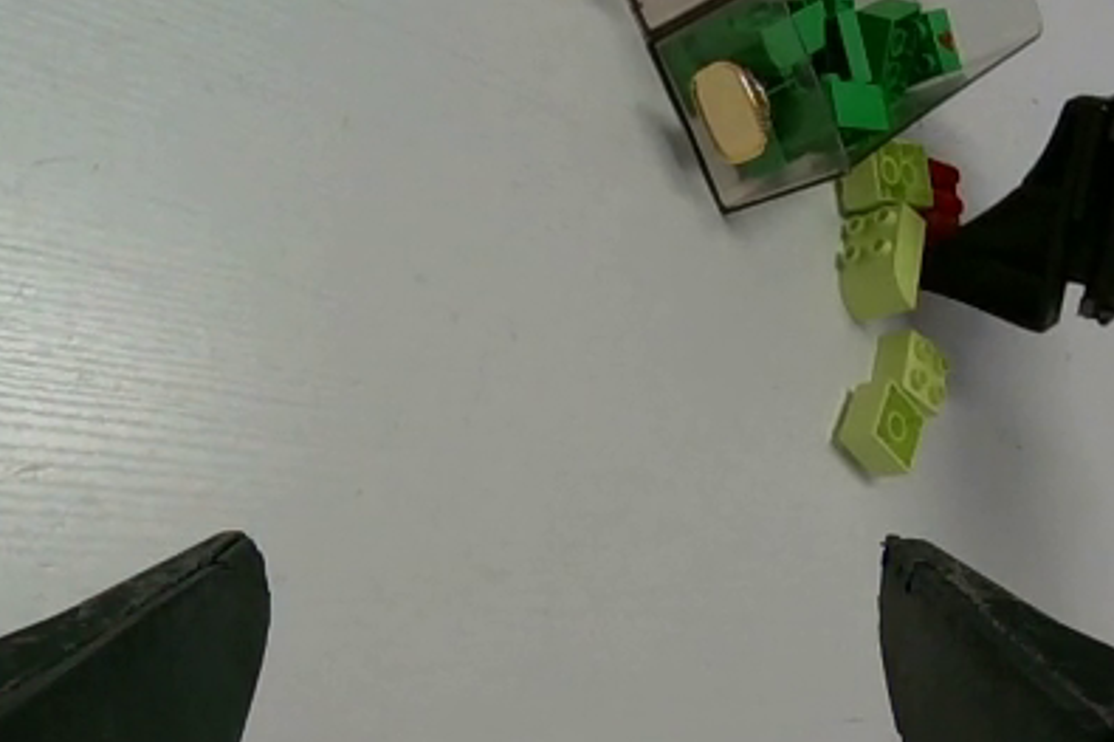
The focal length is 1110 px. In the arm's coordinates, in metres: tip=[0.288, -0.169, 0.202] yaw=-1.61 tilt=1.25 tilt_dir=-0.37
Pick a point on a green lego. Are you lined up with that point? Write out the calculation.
Green lego: pixel (884, 244)
Where the gripper would land if lowered vertically: (84, 621)
Offset right in the image ≈ 0.317 m
Offset up in the image ≈ 0.184 m
Image right, in the arm's axes = (cos(yaw), sin(yaw)) = (cos(-1.61), sin(-1.61)) = (-0.039, -0.999)
Image up, in the arm's axes = (-sin(yaw), cos(yaw)) = (0.999, -0.039)
Move = offset right * image right + offset up * image up = 0.317 * (-0.039, -0.999) + 0.184 * (0.999, -0.039) = (0.171, -0.324) m
Goal = tip + move = (0.288, -0.169) + (0.171, -0.324) = (0.459, -0.493) m
Distance to move = sqrt(0.171^2 + (-0.324)^2) = 0.366 m
Lined up (within 0.02 m)? 0.366 >= 0.02, so no
